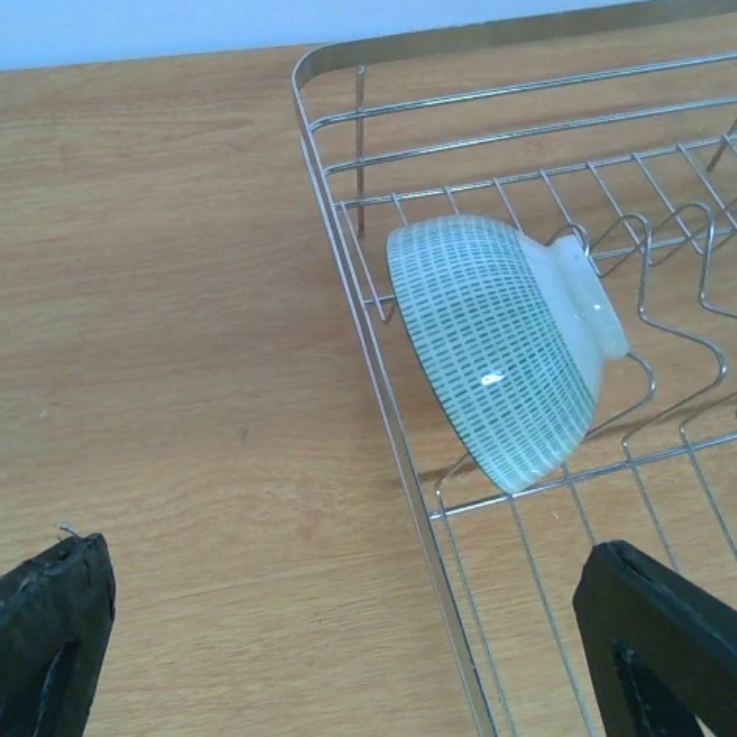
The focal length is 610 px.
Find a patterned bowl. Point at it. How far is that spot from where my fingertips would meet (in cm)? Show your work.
Where the fingertips would meet: pixel (345, 574), depth ≈ 9.5 cm
Patterned bowl: pixel (513, 327), depth ≈ 19.1 cm
Ahead = object depth − fingertip depth = 19.1 − 9.5 = 9.6 cm
Right of the fingertips ≈ 5.3 cm
Down from the fingertips ≈ -4.3 cm
Straight-line distance = √(ahead² + right² + down²) = √(9.6² + 5.3² + (-4.3)²) = 11.8 cm
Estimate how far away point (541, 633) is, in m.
0.27
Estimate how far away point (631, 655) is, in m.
0.08
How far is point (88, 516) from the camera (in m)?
0.28
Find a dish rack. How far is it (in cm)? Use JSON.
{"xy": [691, 161], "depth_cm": 38.6}
